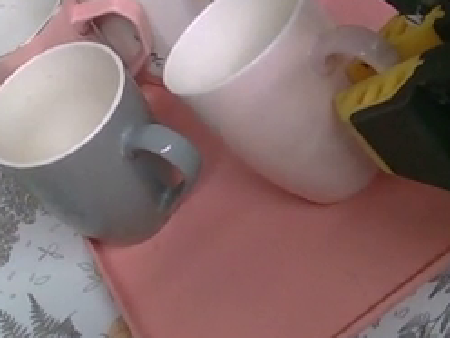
1. Say the grey mug seen at (86, 164) is blown leftward. Does it drift toward the edge or the middle of the image?
The edge.
2. Panning which way, right or left, would bring the grey mug seen at (86, 164) through the centre of the view before it exits?
Left.
3. From which side should air be blown at the pink mug seen at (22, 13) to move it away from the photo's middle, right or left?
Right.
